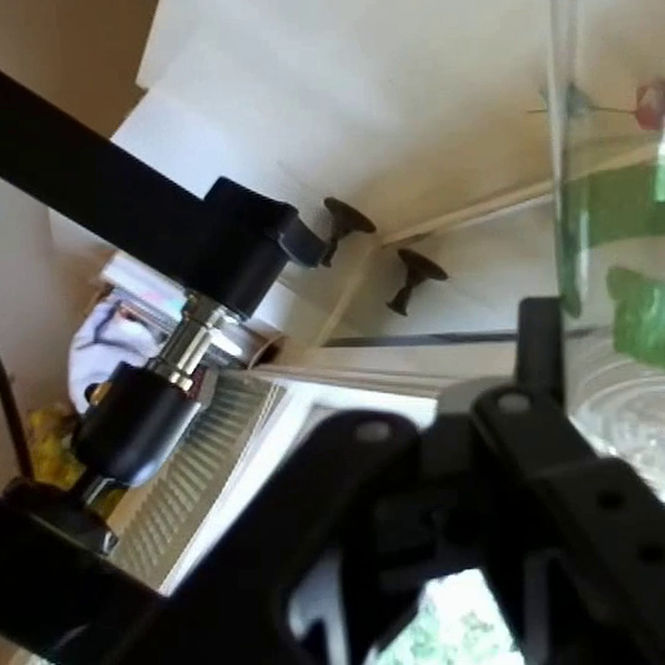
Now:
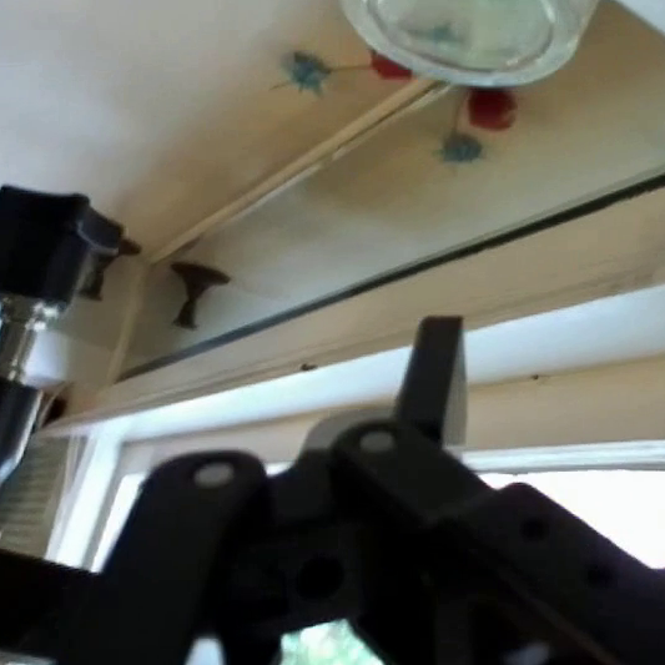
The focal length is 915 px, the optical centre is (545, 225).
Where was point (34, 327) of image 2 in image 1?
[210, 331]
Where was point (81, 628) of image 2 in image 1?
on the gripper
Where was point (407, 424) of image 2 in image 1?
on the gripper
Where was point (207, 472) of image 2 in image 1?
on the gripper
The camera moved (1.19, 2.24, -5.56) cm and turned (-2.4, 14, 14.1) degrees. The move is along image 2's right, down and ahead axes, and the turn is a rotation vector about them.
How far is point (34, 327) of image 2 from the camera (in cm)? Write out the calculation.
Match in image 1: (210, 331)
Lens distortion: small
Without the rotation = (210, 331) rotated by (2.4, -14, -14.1) degrees = (-31, 421)
Disparity in y = 421 - 327 = 94 px
Pixels from centre = 421 - 225 = 196 px
Depth = (focal length * move down - pixels from centre * move ahead) / disparity = (915 * 2.24 - 196 * (-5.56)) / 94 = (2049.6 - (-1089.76)) / 94 = 3139.36 / 94 = 33.4 cm
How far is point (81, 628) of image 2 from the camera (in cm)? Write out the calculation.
Match in image 1: it moves with the camera, so can't triangulate
Depth: about 8.5 cm
